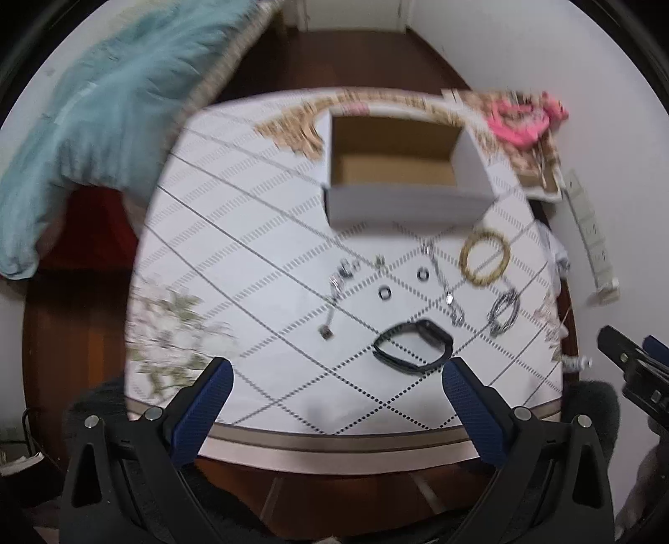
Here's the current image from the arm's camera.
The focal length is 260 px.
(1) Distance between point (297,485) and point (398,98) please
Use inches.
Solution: 35.9
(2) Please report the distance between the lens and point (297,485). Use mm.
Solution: 538
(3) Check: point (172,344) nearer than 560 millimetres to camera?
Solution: Yes
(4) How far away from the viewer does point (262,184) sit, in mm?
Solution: 289
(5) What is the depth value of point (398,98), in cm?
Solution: 34.6
